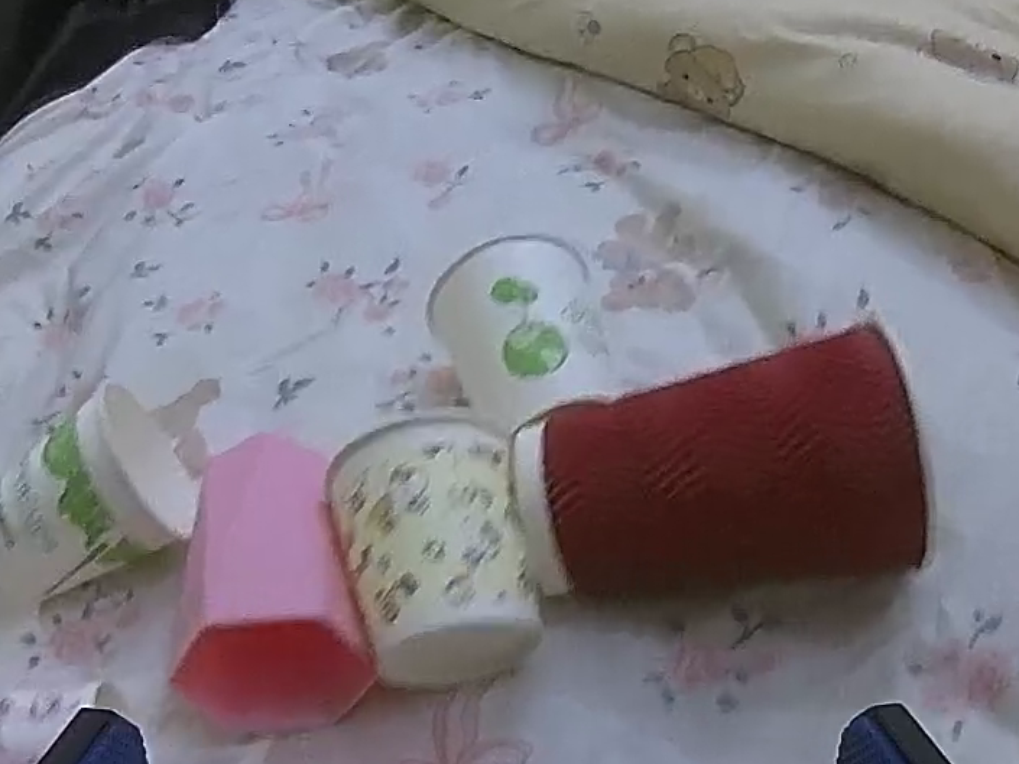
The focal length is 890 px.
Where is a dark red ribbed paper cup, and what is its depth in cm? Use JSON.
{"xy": [779, 468], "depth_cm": 25.6}
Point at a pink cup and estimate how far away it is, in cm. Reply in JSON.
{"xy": [273, 652], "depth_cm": 26.8}
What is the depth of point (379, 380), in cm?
40.4
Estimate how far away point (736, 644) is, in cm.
29.2
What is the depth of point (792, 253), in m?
0.39
